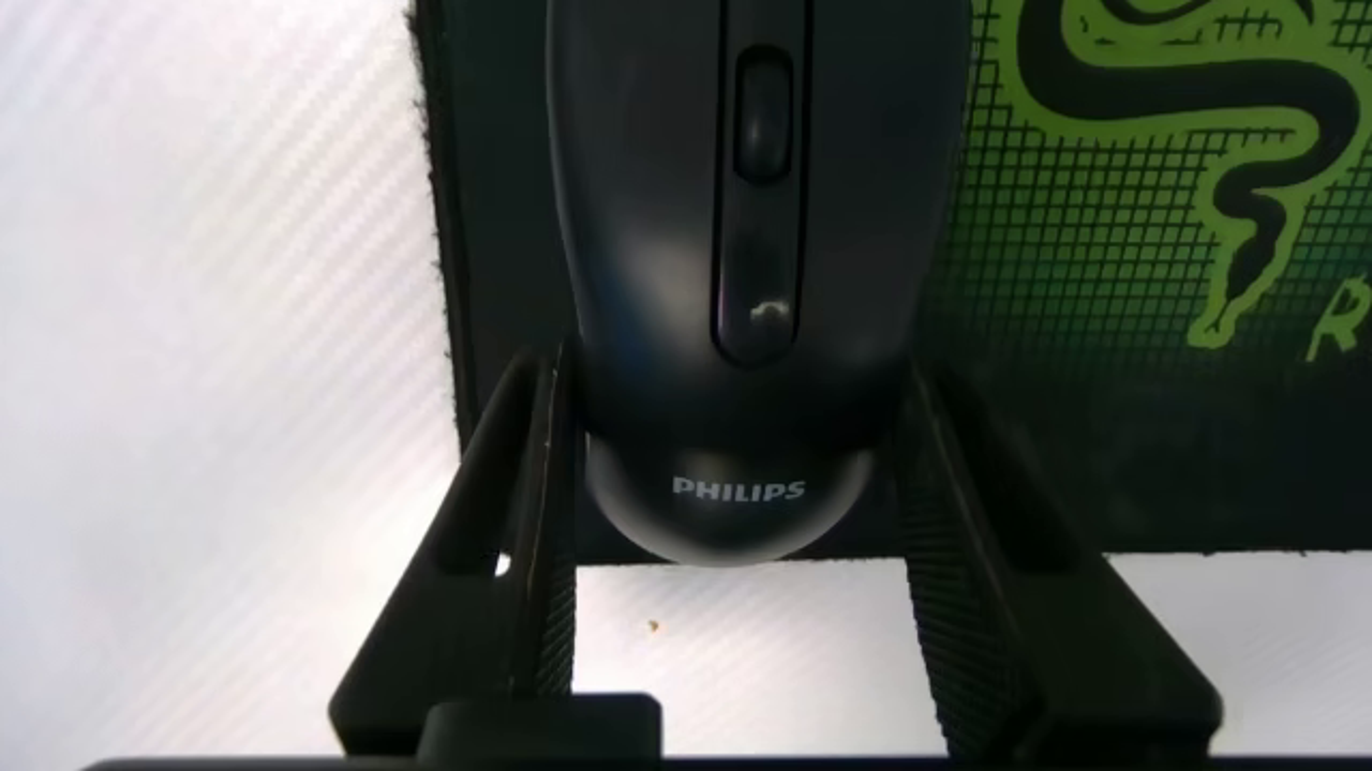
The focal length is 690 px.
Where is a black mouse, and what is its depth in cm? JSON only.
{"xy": [755, 116], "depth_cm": 8.6}
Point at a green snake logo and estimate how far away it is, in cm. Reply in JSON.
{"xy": [1117, 73], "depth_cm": 12.6}
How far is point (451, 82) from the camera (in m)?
0.122
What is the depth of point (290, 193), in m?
0.128
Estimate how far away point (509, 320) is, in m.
0.139
